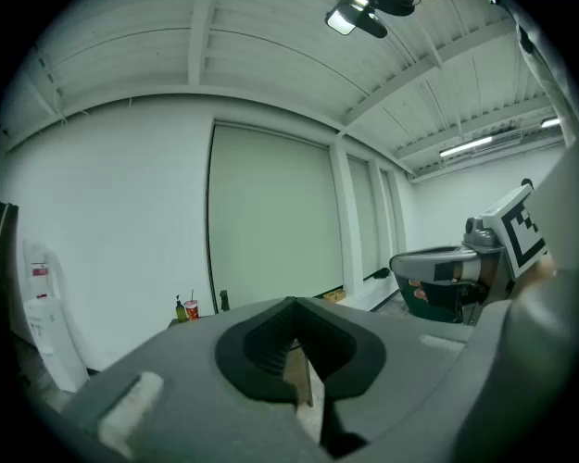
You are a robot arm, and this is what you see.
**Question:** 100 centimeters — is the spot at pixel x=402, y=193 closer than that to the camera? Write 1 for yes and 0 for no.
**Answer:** 0

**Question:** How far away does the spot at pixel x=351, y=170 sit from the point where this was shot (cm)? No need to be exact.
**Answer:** 197 centimeters

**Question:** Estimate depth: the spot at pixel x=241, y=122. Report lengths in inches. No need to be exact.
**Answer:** 49 inches

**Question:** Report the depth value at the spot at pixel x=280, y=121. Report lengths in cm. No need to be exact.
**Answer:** 131 centimeters

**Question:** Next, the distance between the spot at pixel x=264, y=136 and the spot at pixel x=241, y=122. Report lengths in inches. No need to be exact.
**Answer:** 12 inches

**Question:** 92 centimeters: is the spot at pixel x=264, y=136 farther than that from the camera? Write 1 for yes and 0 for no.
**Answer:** 1

